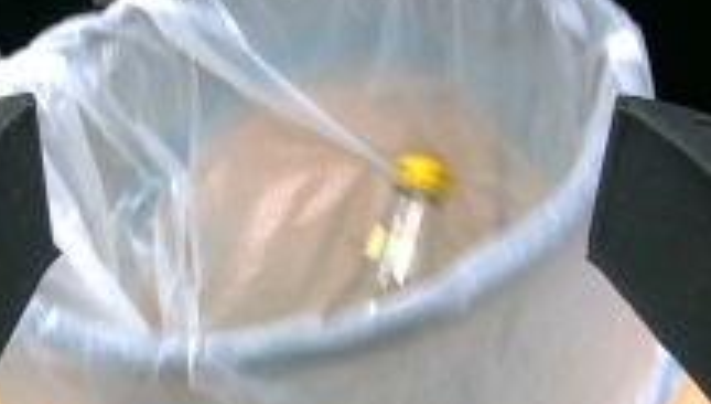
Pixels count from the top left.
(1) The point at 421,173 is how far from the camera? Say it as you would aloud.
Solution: thirty-six centimetres
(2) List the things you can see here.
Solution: Lined bin, clear plastic bag, yellow and whitish object, two dark gripper fingers
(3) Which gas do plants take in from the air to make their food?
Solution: Carbon dioxide
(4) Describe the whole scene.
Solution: The camera looks down into a round bin lined with a see-through plastic bag that is folded over the rim. A blurry object with a yellow top and a pale lower part is in the bin, with a small pale yellow bit beside it. Dark gripper fingers show at the left and right edges, and the background at the top corners is black.
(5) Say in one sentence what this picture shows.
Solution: A robot's gripper is held over a bin lined with a clear plastic bag, with a small yellow and whitish object inside.
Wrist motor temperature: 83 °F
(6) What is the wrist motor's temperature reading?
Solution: 83 °F
